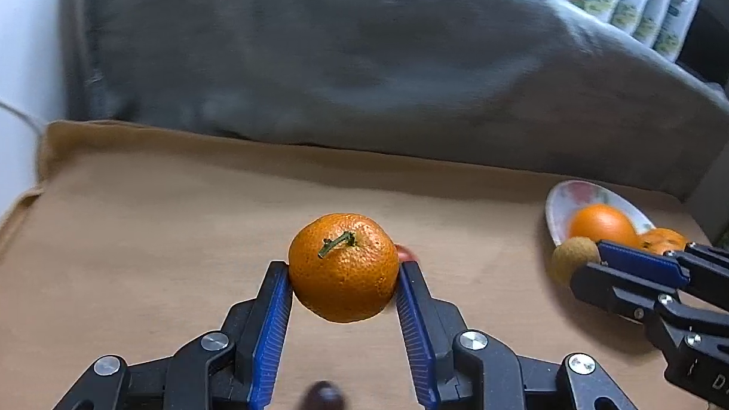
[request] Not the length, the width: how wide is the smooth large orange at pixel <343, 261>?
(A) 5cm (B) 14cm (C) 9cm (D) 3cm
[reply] (D)
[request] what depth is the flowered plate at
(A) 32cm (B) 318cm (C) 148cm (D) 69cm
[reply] (A)
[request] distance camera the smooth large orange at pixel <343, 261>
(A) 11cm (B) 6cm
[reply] (A)
